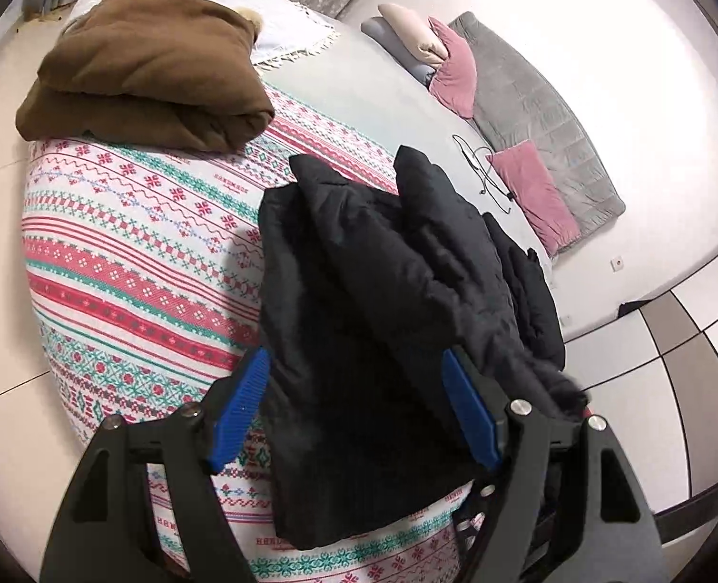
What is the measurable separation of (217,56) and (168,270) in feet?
0.640

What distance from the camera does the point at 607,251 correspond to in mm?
1323

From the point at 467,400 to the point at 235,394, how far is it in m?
0.073

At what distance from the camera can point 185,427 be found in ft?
0.209

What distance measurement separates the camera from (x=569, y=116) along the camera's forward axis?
1.286 meters

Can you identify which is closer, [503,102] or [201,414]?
[201,414]

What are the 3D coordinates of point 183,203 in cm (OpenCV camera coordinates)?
(-14.7, -7.2, 20.6)

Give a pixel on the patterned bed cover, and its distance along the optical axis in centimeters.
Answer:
(128,243), 16.2 centimeters

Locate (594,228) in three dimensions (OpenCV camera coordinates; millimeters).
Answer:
(1478, -375, 1362)

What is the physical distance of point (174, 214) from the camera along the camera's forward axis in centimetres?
19.7

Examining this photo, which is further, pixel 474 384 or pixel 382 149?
pixel 382 149

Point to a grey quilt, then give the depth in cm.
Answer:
(546, 119), 138.8 cm

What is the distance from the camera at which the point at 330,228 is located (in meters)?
0.173

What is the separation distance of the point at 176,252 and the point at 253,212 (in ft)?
0.298

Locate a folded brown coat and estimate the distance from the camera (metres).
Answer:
(147,81), 0.136 metres

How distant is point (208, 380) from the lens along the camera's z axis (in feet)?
0.598

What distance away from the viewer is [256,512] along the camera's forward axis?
16.1 centimetres

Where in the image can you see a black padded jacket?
(375,309)

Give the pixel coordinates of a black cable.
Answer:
(485, 171)

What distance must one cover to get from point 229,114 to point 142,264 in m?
0.158

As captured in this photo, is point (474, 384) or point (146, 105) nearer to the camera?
point (474, 384)

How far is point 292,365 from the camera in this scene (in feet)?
0.551
